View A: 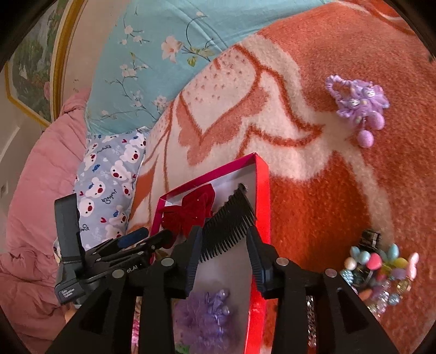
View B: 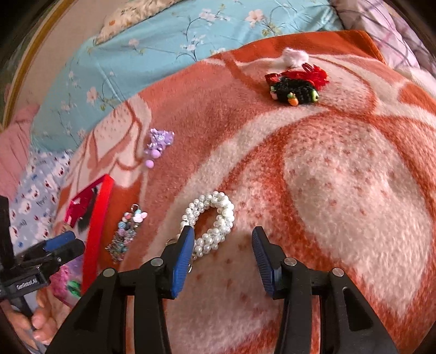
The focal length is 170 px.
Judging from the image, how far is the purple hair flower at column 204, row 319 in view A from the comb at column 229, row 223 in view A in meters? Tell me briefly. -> ~0.10 m
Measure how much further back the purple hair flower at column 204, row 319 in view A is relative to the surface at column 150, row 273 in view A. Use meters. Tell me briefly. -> The purple hair flower at column 204, row 319 in view A is 0.05 m farther back.
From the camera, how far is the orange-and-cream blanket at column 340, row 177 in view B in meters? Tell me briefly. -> Its depth is about 0.12 m.
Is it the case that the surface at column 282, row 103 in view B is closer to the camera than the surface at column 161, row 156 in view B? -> yes
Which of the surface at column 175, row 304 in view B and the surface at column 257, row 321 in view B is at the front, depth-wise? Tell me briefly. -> The nearer one is the surface at column 257, row 321 in view B.
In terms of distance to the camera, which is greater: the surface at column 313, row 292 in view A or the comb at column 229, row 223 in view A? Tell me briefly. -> The comb at column 229, row 223 in view A is farther.
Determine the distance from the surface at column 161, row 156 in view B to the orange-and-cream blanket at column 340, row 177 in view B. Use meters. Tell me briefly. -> Roughly 0.28 m in a straight line.
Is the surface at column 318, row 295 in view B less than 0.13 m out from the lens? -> yes
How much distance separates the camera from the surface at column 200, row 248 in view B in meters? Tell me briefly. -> 0.13 m.
